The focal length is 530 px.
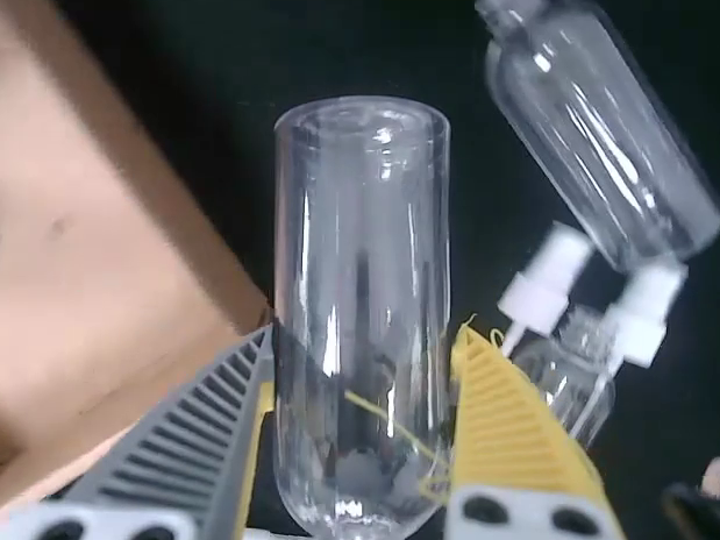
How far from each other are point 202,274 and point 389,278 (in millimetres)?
85

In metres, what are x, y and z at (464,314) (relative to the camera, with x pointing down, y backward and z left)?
(0.020, -0.240, -0.047)

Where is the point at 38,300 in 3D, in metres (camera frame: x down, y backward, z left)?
(0.014, -0.234, 0.143)

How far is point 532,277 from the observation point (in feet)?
0.707

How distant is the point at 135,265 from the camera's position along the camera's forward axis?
0.749 ft

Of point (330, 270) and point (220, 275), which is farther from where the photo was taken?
point (220, 275)

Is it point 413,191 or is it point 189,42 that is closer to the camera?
point 413,191

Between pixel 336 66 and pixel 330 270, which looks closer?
pixel 330 270

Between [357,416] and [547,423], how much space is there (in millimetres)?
45

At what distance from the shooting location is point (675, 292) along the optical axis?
0.734ft

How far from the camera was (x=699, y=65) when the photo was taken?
206 mm

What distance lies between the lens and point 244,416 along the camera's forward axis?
11.6cm

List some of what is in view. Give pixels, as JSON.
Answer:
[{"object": "clear round bottle", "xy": [363, 212]}]

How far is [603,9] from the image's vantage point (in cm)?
20.2

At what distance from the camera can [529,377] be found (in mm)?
221

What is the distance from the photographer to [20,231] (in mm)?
226

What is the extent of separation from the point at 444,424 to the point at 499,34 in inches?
5.07

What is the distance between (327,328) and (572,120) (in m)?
0.112
